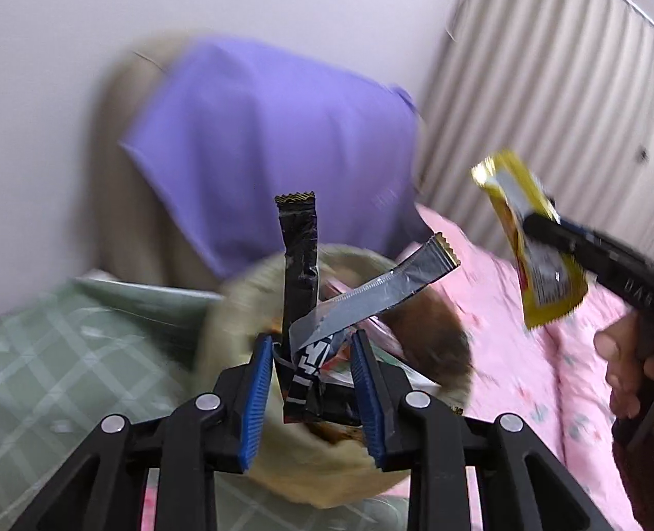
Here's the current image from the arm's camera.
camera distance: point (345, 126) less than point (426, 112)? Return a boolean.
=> true
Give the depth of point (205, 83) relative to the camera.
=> roughly 236 mm
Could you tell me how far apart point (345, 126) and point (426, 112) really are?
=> roughly 1541 mm
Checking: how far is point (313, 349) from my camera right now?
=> roughly 115 mm
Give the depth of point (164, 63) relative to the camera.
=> roughly 220 mm
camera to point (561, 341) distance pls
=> roughly 1052 mm
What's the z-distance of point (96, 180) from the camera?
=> roughly 239 mm
